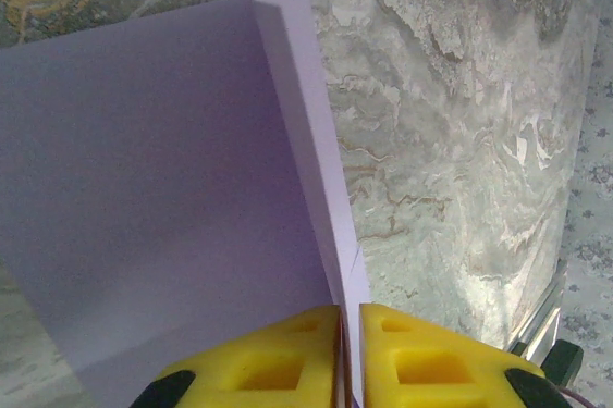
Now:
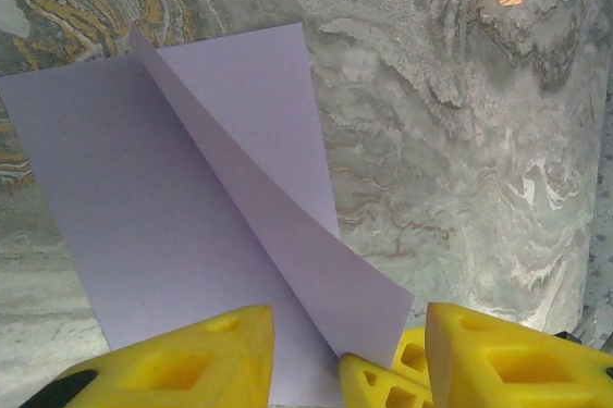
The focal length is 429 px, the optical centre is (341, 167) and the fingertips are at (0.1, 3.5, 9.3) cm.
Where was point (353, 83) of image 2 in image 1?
[345, 28]
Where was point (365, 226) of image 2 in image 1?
[357, 206]
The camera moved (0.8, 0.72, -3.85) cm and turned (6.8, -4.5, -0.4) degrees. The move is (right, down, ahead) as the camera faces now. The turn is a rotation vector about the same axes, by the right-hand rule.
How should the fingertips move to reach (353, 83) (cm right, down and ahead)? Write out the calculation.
Match in image 1: (345, 28)
Lens distortion: small
Without the rotation = (345, 28) rotated by (-6.8, 4.5, 0.4) degrees = (379, 82)
Parallax in x = 379 - 353 = 26 px
Pixels from centre = 379 - 341 = 38 px
Depth = (focal length * move right - pixels from centre * move ahead) / parallax = (429 * 0.8 - 38 * (-3.85)) / 26 = (343.2 - (-146.3)) / 26 = 489.5 / 26 = 18.8 cm
Right of the camera = (x - centre x) * depth / focal length = (353 - 341) * 18.8 / 429 = 0.5 cm
Down from the camera = (y - centre y) * depth / focal length = (83 - 167) * 18.8 / 429 = -3.7 cm
From the fingertips = (right, down, depth) - fingertips = (0.5, -3.7, 18.8) - (0.1, 3.5, 9.3) = (0.4, -7.2, 9.5) cm
Between the fingers? no
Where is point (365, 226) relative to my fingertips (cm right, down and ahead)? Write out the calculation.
Match in image 1: (357, 206)
Lens distortion: small
Without the rotation = (357, 206) rotated by (-6.8, 4.5, 0.4) degrees = (391, 259)
Parallax in y = 259 - 226 = 33 px
Pixels from centre = 259 - 167 = 92 px
Depth = (focal length * move down - pixels from centre * move ahead) / parallax = (429 * 0.72 - 92 * (-3.85)) / 33 = (308.88 - (-354.2)) / 33 = 663.08 / 33 = 20.1 cm
Right of the camera = (x - centre x) * depth / focal length = (365 - 341) * 20.1 / 429 = 1.1 cm
Down from the camera = (y - centre y) * depth / focal length = (226 - 167) * 20.1 / 429 = 2.8 cm
From the fingertips = (right, down, depth) - fingertips = (1.1, 2.8, 20.1) - (0.1, 3.5, 9.3) = (1.0, -0.7, 10.8) cm
Between the fingers? no
